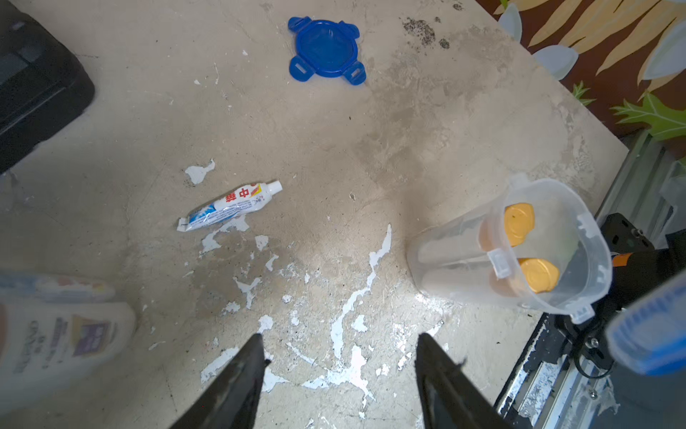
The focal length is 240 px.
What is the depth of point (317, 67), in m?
0.317
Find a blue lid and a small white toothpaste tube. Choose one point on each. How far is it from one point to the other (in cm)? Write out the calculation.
Blue lid: at (325, 39), depth: about 33.4 cm
Small white toothpaste tube: at (248, 198), depth: about 24.9 cm
Gap in the image plane: about 22.4 cm
Depth gap = 33.4 - 24.9 = 8.5 cm
Total distance = sqrt(gap in the image plane^2 + depth gap^2) = sqrt(22.4^2 + 8.5^2) = 24.0 cm
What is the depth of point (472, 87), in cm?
37.3
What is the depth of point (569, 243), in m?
0.171
